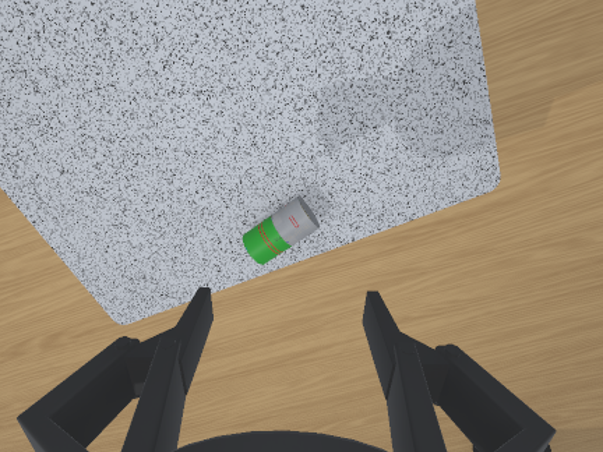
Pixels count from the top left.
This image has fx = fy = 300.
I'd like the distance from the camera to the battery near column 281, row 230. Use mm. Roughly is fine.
about 244 mm

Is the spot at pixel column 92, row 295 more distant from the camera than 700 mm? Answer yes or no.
no

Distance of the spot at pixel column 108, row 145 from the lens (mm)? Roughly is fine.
about 240 mm

